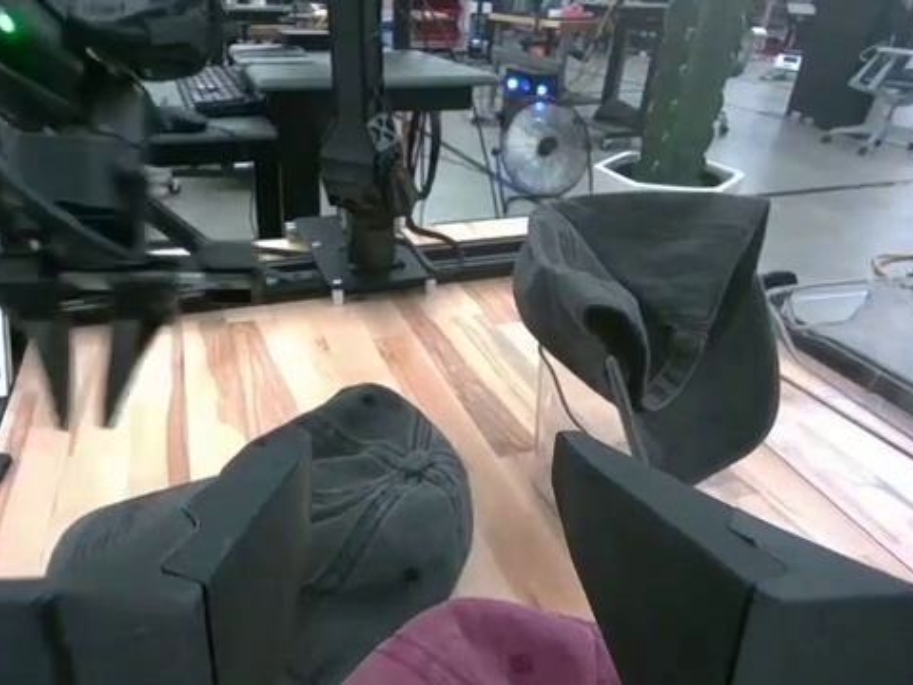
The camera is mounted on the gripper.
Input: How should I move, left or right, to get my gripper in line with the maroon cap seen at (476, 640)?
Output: right
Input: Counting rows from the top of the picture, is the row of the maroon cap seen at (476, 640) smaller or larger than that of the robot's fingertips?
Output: larger
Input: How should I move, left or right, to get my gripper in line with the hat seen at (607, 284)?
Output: right
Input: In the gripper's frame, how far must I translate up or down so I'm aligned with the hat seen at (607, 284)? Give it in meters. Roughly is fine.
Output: down by 0.03 meters
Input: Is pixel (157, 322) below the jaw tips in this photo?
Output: no
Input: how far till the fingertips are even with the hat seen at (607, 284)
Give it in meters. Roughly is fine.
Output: 0.23 meters
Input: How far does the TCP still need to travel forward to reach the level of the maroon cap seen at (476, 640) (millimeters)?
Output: 92 millimeters
